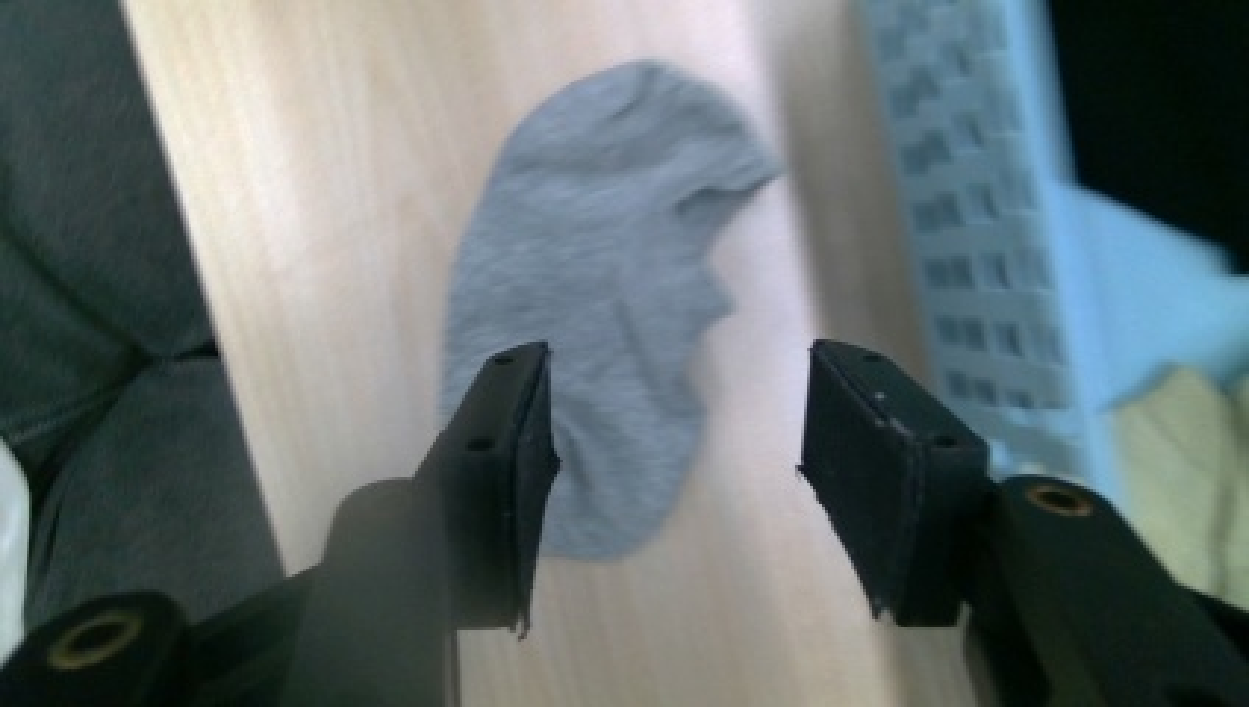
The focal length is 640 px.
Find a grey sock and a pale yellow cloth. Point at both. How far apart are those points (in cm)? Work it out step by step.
Grey sock: at (634, 160), depth ≈ 18.9 cm
Pale yellow cloth: at (1182, 428), depth ≈ 18.0 cm
Difference across the image ≈ 17.4 cm
Depth difference = 18.9 - 18.0 = 0.9 cm
Total distance = sqrt(difference across the image^2 + depth difference^2) = sqrt(17.4^2 + 0.9^2) = 17.4 cm
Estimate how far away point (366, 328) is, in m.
0.198
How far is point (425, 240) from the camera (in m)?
0.195
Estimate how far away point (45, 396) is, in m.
0.301
